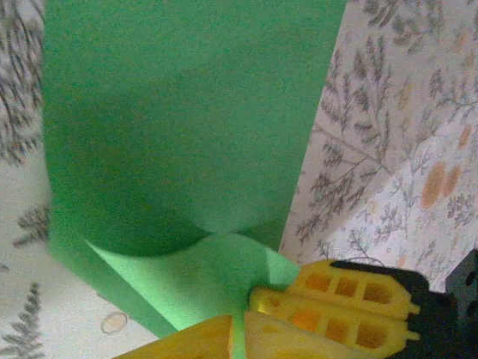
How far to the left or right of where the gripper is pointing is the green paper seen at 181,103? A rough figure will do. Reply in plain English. Should be 2 centimeters left.
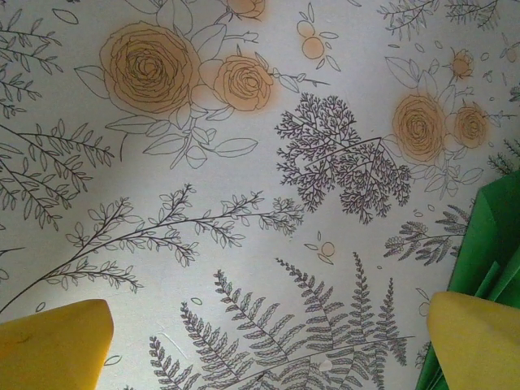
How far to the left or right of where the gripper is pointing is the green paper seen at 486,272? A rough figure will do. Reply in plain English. Should be 13 centimeters right.
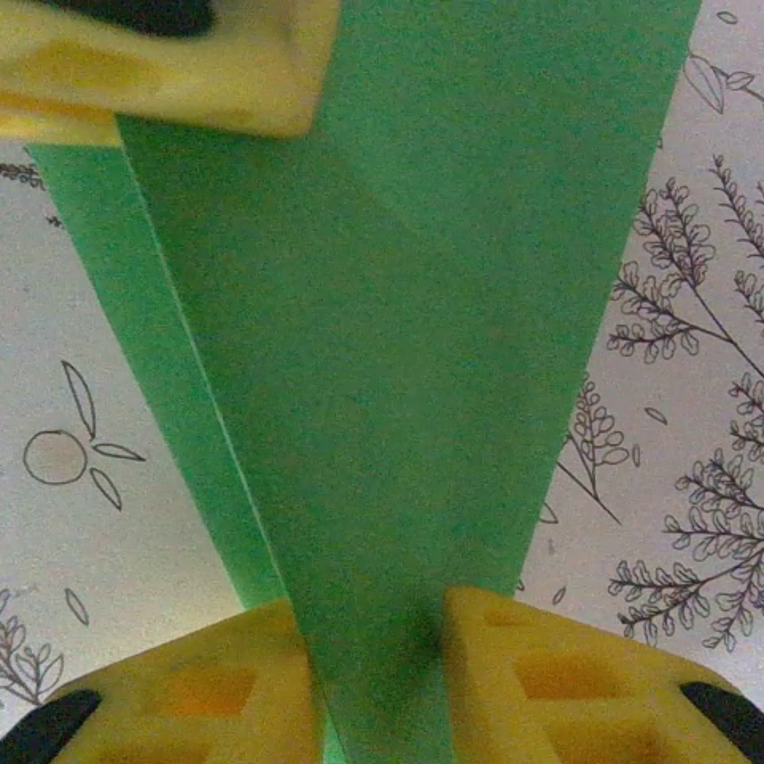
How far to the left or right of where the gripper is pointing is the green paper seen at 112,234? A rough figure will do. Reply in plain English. Should be 4 centimeters left.
